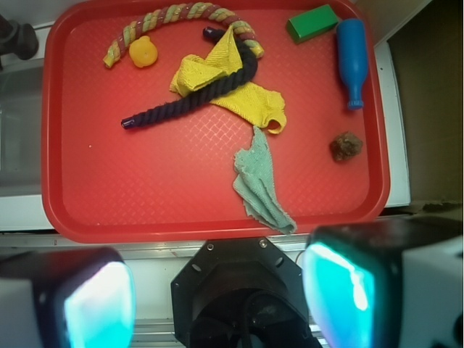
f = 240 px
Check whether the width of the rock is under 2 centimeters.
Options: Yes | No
No

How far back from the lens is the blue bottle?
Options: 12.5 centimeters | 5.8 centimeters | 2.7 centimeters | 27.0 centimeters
27.0 centimeters

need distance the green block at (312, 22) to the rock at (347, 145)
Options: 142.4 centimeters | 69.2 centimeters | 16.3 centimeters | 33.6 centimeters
16.3 centimeters

